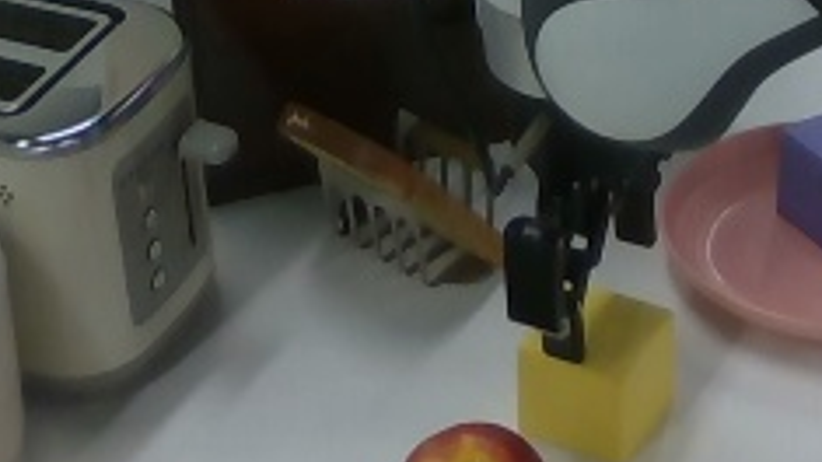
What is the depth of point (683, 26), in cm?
79.6
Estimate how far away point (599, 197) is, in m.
1.040
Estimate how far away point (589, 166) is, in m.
1.008
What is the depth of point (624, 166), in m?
1.011
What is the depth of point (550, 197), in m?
1.029
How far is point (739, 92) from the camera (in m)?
0.809
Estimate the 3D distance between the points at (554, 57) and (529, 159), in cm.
19.7
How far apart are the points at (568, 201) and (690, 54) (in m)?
0.234
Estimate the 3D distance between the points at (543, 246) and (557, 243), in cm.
0.7
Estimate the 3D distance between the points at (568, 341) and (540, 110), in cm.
13.5
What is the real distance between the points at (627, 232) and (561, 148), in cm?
15.2
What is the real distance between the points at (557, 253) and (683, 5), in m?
0.247
